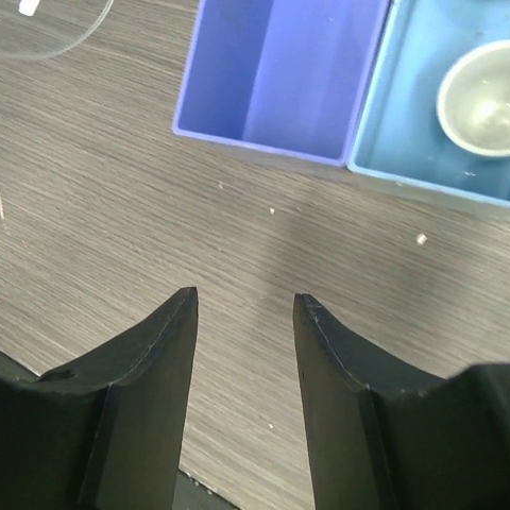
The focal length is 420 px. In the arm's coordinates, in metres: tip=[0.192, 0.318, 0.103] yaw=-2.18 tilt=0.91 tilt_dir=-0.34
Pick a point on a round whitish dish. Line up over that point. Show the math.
Round whitish dish: at (506, 96)
Where the gripper would land: (297, 286)
Error right in the picture: about 0.094 m
Error up in the picture: about 0.082 m
Picture right, in the arm's axes = (cos(yaw), sin(yaw)) = (cos(-2.18), sin(-2.18)) = (-0.572, -0.820)
Picture up, in the arm's axes = (-sin(yaw), cos(yaw)) = (0.820, -0.572)
Move = error right * picture right + error up * picture up = 0.094 * (-0.572, -0.820) + 0.082 * (0.820, -0.572) = (0.013, -0.124) m
New position = tip + move = (0.192, 0.318) + (0.013, -0.124) = (0.205, 0.194) m
Length of the move = sqrt(0.013^2 + (-0.124)^2) = 0.125 m
Already lined up (within 0.02 m)? 0.125 >= 0.02, so no
